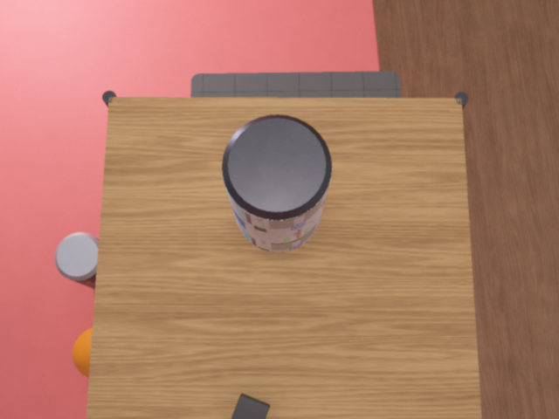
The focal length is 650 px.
Question: What's the range from the camera to the can near (277, 181) in m?
Answer: 0.381 metres.

Question: Compared with the point at (420, 92), is the point at (8, 113) closer to the camera? Write 1 for yes and 0 for no.
Answer: 1

Question: How far does the point at (89, 199) lie from the point of view of this shot in m?
Answer: 0.851 metres.

